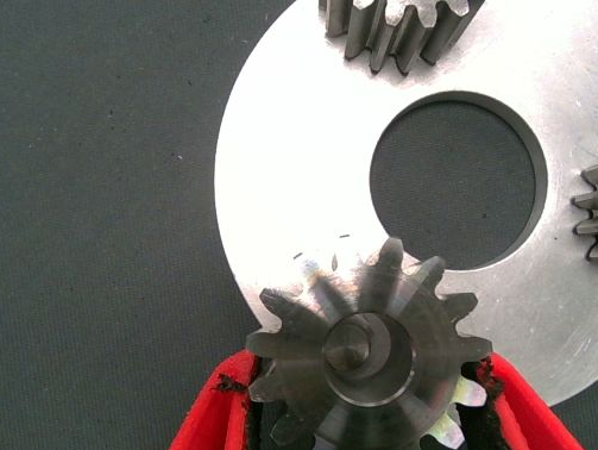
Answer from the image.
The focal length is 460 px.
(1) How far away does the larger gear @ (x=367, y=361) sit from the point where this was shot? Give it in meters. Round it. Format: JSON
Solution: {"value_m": 0.08}
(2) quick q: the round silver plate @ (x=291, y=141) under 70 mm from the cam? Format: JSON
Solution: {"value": false}
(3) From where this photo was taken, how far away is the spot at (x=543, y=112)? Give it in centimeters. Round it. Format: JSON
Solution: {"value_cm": 13}
